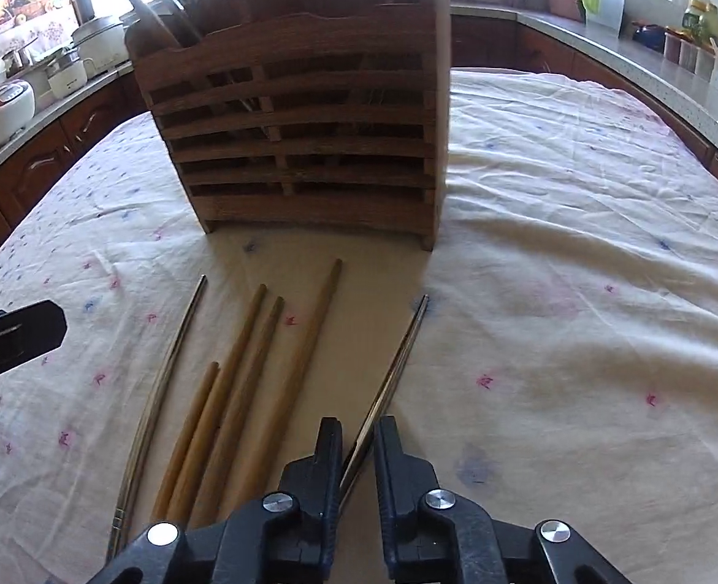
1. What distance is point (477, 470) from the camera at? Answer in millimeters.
approximately 110 millimeters
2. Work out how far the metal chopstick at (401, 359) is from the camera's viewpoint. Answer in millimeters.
approximately 142 millimeters
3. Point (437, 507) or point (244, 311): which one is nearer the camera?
point (437, 507)
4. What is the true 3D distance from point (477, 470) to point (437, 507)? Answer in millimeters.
approximately 50 millimeters
